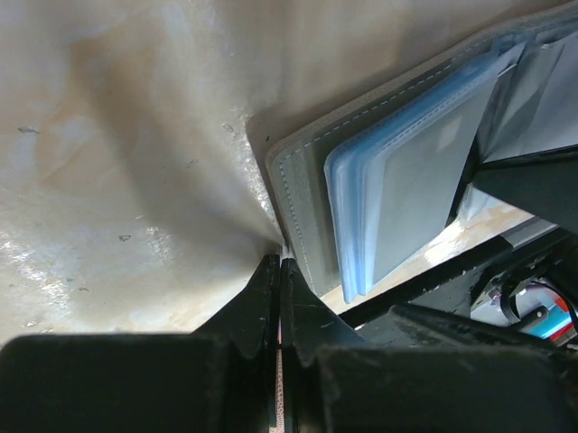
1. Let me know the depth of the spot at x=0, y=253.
89 millimetres.
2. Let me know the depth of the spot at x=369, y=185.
110 millimetres.
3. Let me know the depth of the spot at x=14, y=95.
67 millimetres.
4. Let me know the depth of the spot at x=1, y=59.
62 millimetres.
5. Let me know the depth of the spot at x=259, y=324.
83 millimetres.
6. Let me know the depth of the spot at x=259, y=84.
89 millimetres.
